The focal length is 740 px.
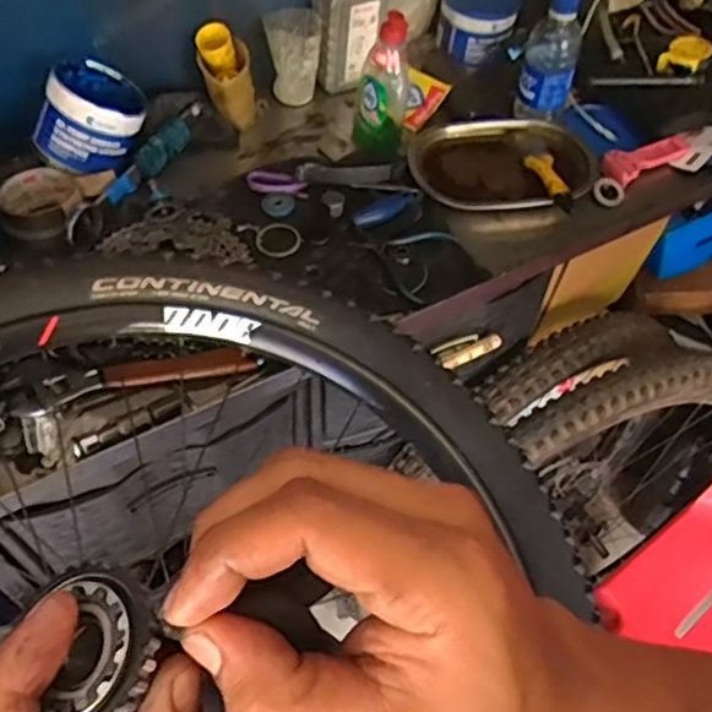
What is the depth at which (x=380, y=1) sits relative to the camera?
903mm

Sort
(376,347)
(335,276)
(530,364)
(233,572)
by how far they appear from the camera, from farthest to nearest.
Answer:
1. (530,364)
2. (335,276)
3. (376,347)
4. (233,572)

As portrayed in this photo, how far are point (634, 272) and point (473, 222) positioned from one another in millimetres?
462

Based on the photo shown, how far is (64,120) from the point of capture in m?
0.782

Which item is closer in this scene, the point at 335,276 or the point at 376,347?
the point at 376,347

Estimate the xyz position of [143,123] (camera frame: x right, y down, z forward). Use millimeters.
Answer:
(-239, -263, 842)

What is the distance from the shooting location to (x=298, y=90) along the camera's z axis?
939 millimetres

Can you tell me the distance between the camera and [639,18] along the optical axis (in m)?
1.042

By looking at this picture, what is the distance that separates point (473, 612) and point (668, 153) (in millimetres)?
895

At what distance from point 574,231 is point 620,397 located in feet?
0.742

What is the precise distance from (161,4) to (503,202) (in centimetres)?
44.9

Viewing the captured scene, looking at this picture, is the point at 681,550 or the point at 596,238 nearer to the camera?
the point at 596,238

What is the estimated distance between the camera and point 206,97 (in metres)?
0.907

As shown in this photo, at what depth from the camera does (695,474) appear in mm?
1324

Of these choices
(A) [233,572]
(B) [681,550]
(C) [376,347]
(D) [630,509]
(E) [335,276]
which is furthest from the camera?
(D) [630,509]

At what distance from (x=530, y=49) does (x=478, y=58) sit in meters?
0.104

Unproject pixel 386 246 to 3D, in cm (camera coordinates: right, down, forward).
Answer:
(3.3, -11.8, 80.7)

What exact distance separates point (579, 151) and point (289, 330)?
472 millimetres

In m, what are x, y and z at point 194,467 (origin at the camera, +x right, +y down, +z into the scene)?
(-0.171, 0.118, 0.787)

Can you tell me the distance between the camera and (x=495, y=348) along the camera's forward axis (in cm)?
89.5

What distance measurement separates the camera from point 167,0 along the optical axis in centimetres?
83.3

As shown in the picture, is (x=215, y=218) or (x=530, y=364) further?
(x=530, y=364)

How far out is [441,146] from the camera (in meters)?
0.912
